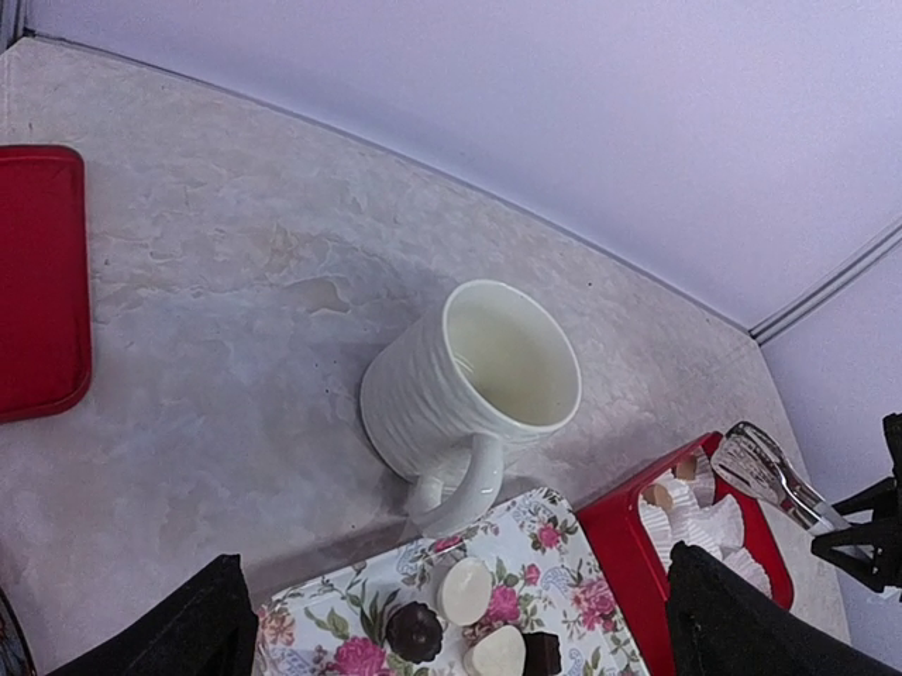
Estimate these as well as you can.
- If arms enter from the left and right edges of the photo and the nearer arm always does the grasp, should the right arm take the red lid seen at (x=45, y=310)?
= no
- Scanning the picture left to right like English text, which would you reach first, the red lid seen at (x=45, y=310) or the cream mug seen at (x=471, y=404)?
= the red lid
